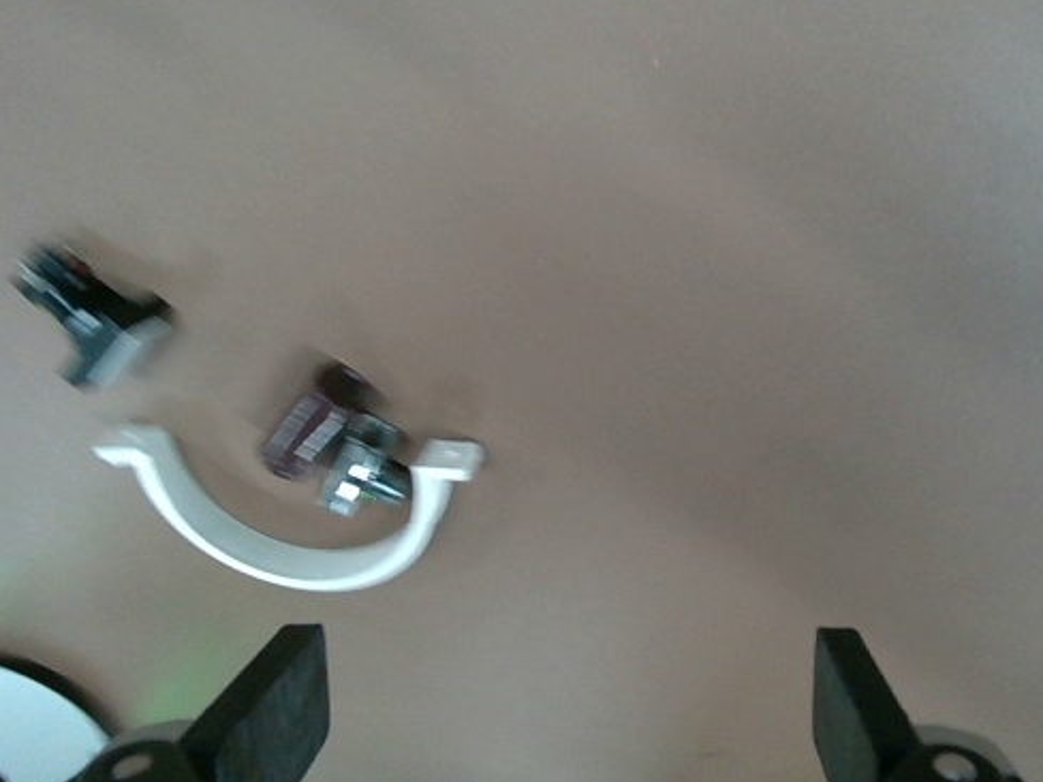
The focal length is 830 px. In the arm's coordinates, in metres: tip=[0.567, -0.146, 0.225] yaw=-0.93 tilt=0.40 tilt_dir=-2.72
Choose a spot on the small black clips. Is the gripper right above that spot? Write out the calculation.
Small black clips: pixel (92, 315)
Spot straight below the gripper: (643, 260)
Offset right in the image: about -0.261 m
Offset up in the image: about -0.026 m
Image right, in the arm's axes = (cos(yaw), sin(yaw)) = (cos(-0.93), sin(-0.93)) = (0.598, -0.802)
Image up, in the arm's axes = (-sin(yaw), cos(yaw)) = (0.802, 0.598)
Move = offset right * image right + offset up * image up = -0.261 * (0.598, -0.802) + (-0.026) * (0.802, 0.598) = (-0.177, 0.194) m
Target = tip + move = (0.567, -0.146) + (-0.177, 0.194) = (0.390, 0.048) m
Distance to move = sqrt((-0.177)^2 + 0.194^2) = 0.263 m
Lined up (within 0.02 m)? 0.263 >= 0.02, so no
